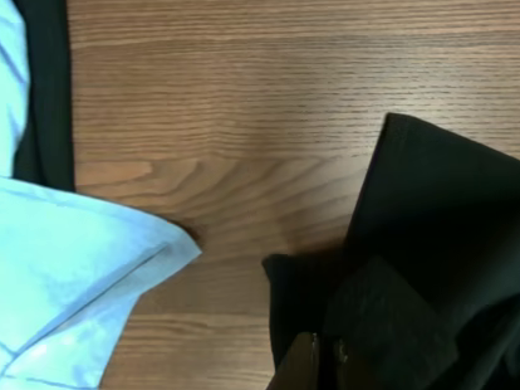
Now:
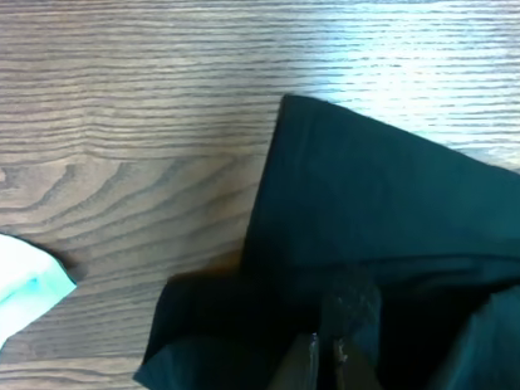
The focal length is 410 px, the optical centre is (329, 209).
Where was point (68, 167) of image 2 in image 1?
[198, 164]
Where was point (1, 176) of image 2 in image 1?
[150, 169]
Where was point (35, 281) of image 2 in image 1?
[168, 249]
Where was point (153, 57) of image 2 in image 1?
[266, 84]
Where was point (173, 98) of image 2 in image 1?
[279, 114]
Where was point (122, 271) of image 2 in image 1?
[231, 244]
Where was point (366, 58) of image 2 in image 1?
[422, 86]
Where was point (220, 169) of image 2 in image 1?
[310, 167]
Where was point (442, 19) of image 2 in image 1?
[481, 58]
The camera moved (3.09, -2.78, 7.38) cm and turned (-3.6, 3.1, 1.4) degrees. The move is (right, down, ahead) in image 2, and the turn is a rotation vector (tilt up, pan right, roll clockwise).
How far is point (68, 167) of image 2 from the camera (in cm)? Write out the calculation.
Same point in image 1: (198, 164)
Lens distortion: small
Without the rotation = (198, 164) rotated by (3.6, -3.1, -1.4) degrees = (170, 140)
Disparity in x = 170 - 68 = 102 px
Pixels from centre = 170 - 329 = -159 px
Depth = (focal length * move right - pixels from centre * move ahead) / disparity = (410 * 3.09 - (-159) * 7.38) / 102 = (1266.9 - (-1173.42)) / 102 = 2440.32 / 102 = 23.9 cm
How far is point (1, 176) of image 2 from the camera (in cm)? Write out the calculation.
Same point in image 1: (150, 169)
Lens distortion: small
Without the rotation = (150, 169) rotated by (3.6, -3.1, -1.4) degrees = (120, 146)
Disparity in x = 120 - 1 = 119 px
Pixels from centre = 120 - 329 = -209 px
Depth = (focal length * move right - pixels from centre * move ahead) / disparity = (410 * 3.09 - (-209) * 7.38) / 119 = (1266.9 - (-1542.42)) / 119 = 2809.32 / 119 = 23.6 cm
